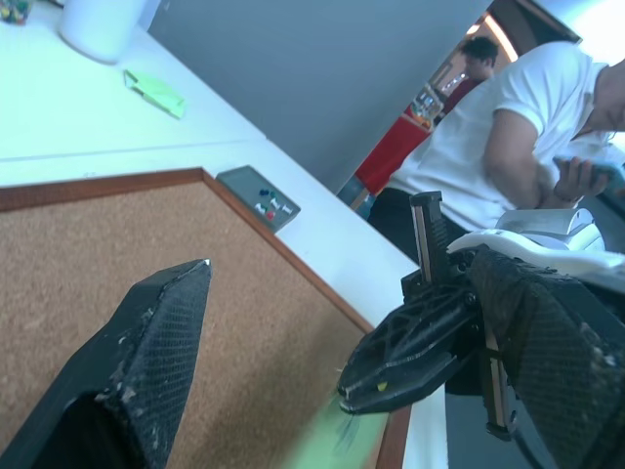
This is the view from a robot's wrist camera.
(1) How far is the person located at (507, 127) from me, looking through this camera in cm?
Solution: 86.6 centimetres from the camera.
(2) What's the camera's distance to pixel (293, 327) in cm?
Solution: About 29.5 centimetres from the camera.
(3) Can you see whether pixel (407, 178) or pixel (241, 392) is farther from the camera?
Solution: Pixel (407, 178) is more distant.
(4) How much is the distance from pixel (271, 369) to the person located at (507, 127) in cm?
Solution: 85.0 centimetres or so.
